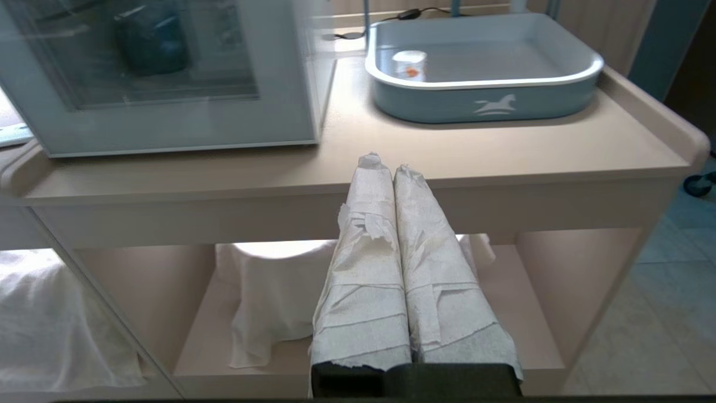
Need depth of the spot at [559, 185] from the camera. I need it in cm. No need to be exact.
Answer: approximately 46 centimetres
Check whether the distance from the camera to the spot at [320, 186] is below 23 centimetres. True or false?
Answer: false
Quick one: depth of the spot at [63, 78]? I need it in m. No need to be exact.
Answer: approximately 0.46 metres
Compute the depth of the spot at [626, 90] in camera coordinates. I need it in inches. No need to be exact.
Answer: approximately 21 inches
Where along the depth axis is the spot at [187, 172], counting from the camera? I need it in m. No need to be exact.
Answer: approximately 0.50 metres
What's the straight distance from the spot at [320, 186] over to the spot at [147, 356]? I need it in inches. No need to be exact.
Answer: approximately 22 inches
